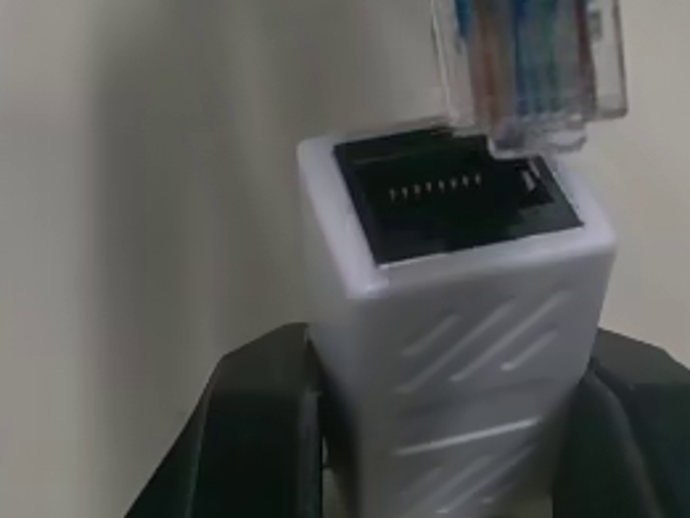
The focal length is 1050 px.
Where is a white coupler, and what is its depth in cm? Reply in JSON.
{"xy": [453, 326], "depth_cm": 7.8}
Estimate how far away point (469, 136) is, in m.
0.084
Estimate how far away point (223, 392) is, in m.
0.081
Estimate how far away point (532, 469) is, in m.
0.090
